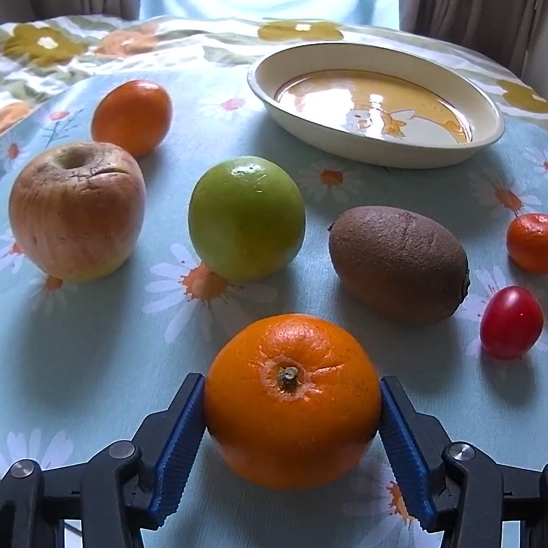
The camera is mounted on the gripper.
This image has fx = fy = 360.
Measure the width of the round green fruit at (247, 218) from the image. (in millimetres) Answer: I'd say 50mm.
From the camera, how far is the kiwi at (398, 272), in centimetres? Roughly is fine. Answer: 14cm.
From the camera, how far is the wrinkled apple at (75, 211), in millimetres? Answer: Its depth is about 121mm.
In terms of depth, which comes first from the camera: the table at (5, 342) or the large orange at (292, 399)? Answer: That would be the large orange.
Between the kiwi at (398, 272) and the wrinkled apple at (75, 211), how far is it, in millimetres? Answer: It comes to 131mm.
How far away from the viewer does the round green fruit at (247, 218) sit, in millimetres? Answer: It's about 135mm away.
